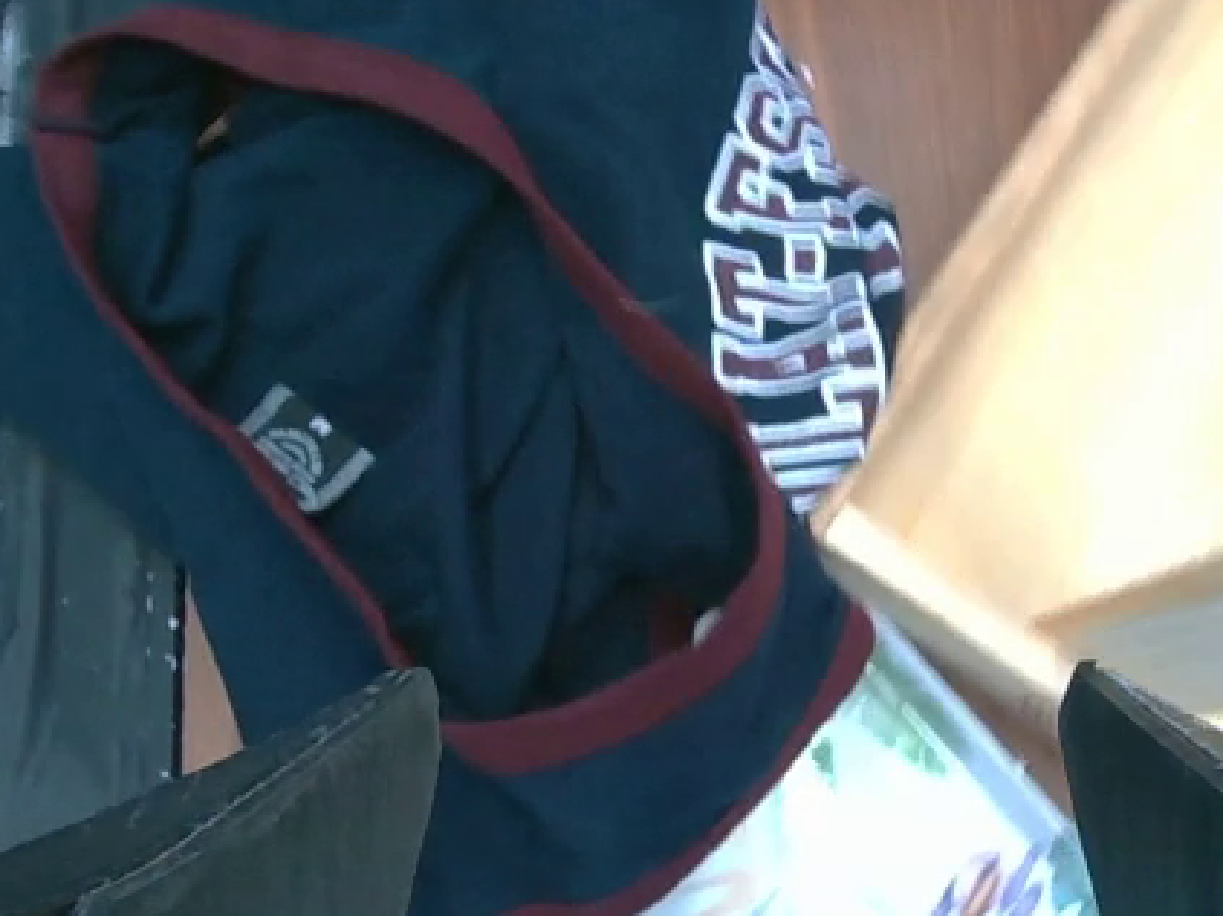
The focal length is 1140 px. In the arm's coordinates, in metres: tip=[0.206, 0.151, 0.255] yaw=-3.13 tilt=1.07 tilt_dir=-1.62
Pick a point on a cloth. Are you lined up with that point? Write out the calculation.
Cloth: pixel (435, 267)
Where the gripper would land, going straight down: (691, 737)
Offset right in the image ≈ -0.079 m
Offset up in the image ≈ 0.144 m
Image right, in the arm's axes = (cos(yaw), sin(yaw)) = (cos(-3.13), sin(-3.13)) = (-1.000, -0.012)
Image up, in the arm's axes = (-sin(yaw), cos(yaw)) = (0.012, -1.000)
Move = offset right × image right + offset up × image up = -0.079 × (-1.000, -0.012) + 0.144 × (0.012, -1.000) = (0.081, -0.143) m
New position = tip + move = (0.206, 0.151) + (0.081, -0.143) = (0.287, 0.008) m
Length of the move = √(0.081² + (-0.143)²) = 0.164 m
Lined up (within 0.02 m)? 0.164 ≥ 0.02, so no
